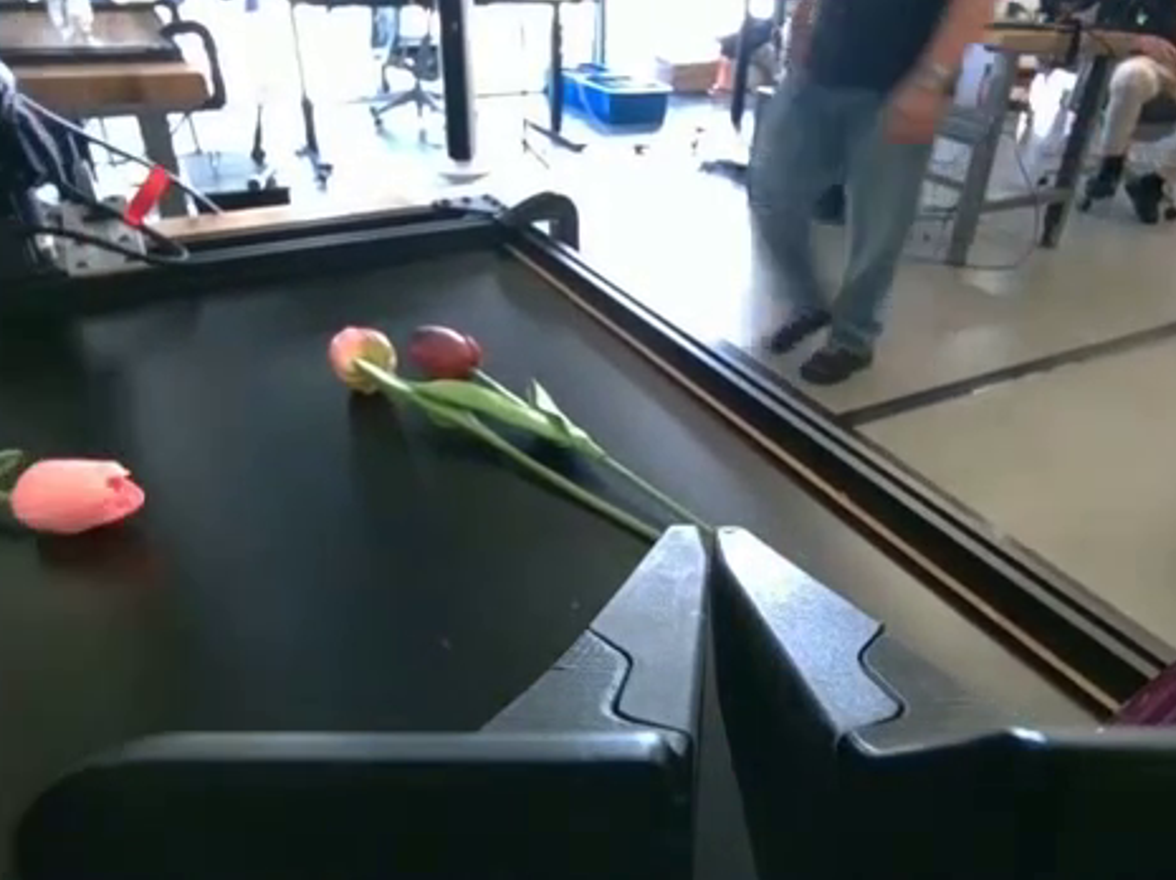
From the image, the width of the pink tulip at (74,496) is estimated at 3.1 centimetres.
